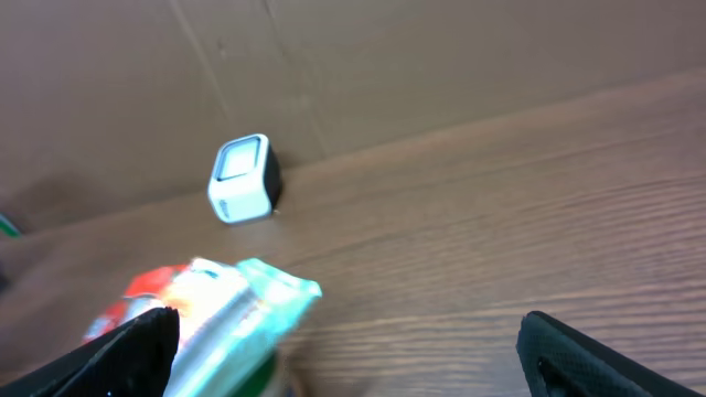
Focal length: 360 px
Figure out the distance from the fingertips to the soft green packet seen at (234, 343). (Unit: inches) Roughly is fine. Roughly 5 inches
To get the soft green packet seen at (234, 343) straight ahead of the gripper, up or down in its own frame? Down
